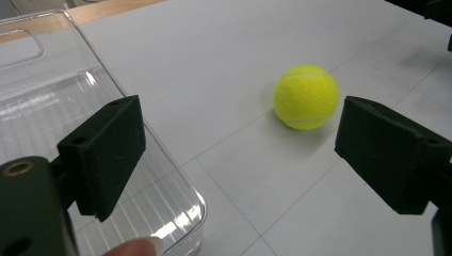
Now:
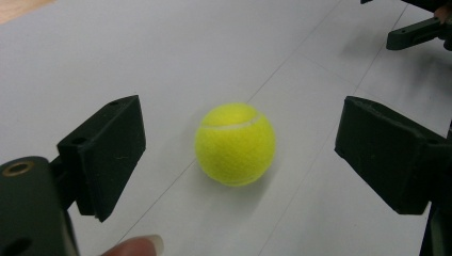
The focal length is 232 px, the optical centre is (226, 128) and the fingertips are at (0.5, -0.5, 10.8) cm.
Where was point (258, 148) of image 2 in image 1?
[328, 92]
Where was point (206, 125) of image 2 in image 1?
[287, 75]
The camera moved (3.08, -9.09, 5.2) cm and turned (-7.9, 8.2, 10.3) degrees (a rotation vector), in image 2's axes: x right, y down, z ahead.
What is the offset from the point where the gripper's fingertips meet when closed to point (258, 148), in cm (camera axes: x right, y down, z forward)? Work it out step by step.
Same point in image 1: (328, 92)
Lens distortion: small
With the camera's turn undone = (328, 92) rotated by (7.9, -8.2, -10.3) degrees = (283, 46)
Shift in y = 46 − 148 = -102 px
Pixels from centre = 46 − 128 = -82 px
Depth = (focal length × move down − pixels from centre × move ahead) ÷ shift = (232 × (-9.09) − (-82) × 5.2) ÷ (-102) = (-2108.88 − (-426.4)) ÷ (-102) = -1682.48 ÷ (-102) = 16.5 cm
Right of the camera = (x − centre x) × depth ÷ focal length = (258 − 226) × 16.5 ÷ 232 = 2.3 cm
Down from the camera = (y − centre y) × depth ÷ focal length = (148 − 128) × 16.5 ÷ 232 = 1.4 cm
From the fingertips = (right, down, depth) − fingertips = (2.3, 1.4, 16.5) − (0.5, -0.5, 10.8) = (1.8, 1.9, 5.7) cm
Would the fingertips close on that exact spot? no
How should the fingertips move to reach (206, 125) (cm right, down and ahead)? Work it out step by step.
Same point in image 1: (287, 75)
Lens distortion: small
With the camera's turn undone = (287, 75) rotated by (7.9, -8.2, -10.3) degrees = (241, 34)
Shift in y = 34 − 125 = -91 px
Pixels from centre = 34 − 128 = -94 px
Depth = (focal length × move down − pixels from centre × move ahead) ÷ shift = (232 × (-9.09) − (-94) × 5.2) ÷ (-91) = (-2108.88 − (-488.8)) ÷ (-91) = -1620.08 ÷ (-91) = 17.8 cm
Right of the camera = (x − centre x) × depth ÷ focal length = (206 − 226) × 17.8 ÷ 232 = -1.5 cm
Down from the camera = (y − centre y) × depth ÷ focal length = (125 − 128) × 17.8 ÷ 232 = -0.2 cm
From the fingertips = (right, down, depth) − fingertips = (-1.5, -0.2, 17.8) − (0.5, -0.5, 10.8) = (-2.0, 0.3, 7.0) cm
Would the fingertips close on that exact spot? no
